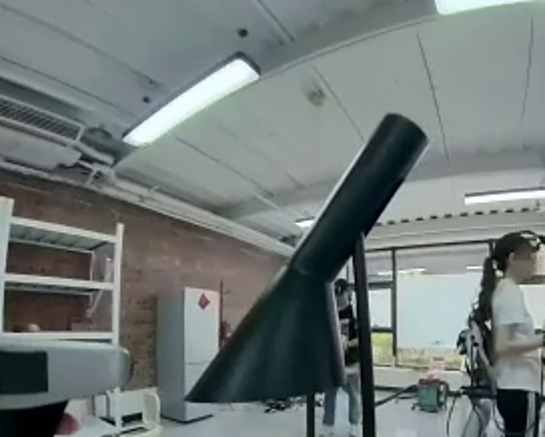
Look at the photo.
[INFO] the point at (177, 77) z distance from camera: 84.0 inches
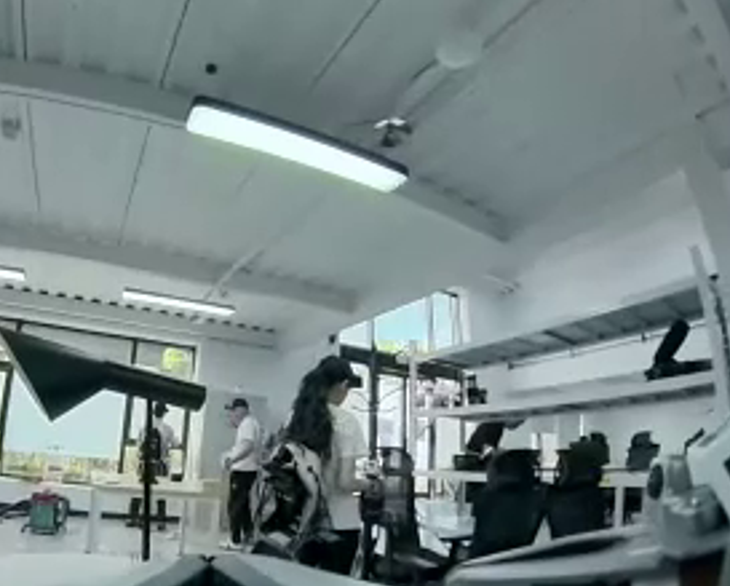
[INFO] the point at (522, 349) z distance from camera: 107.9 inches
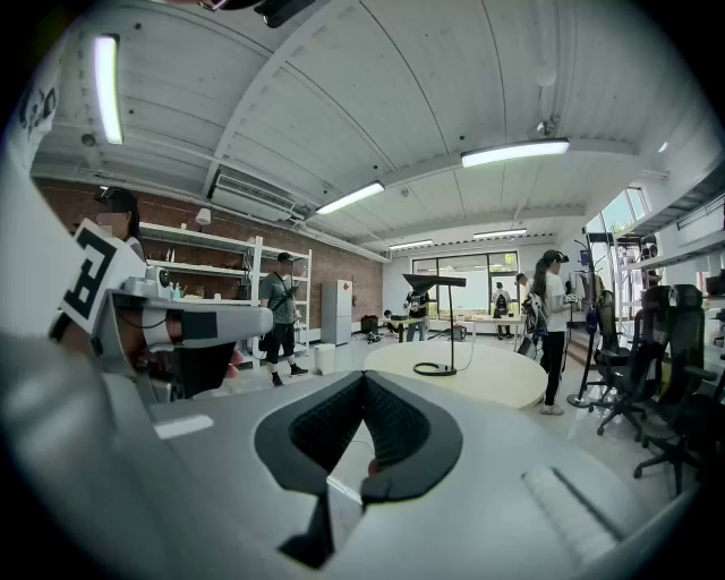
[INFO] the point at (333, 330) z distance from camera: 134.5 inches
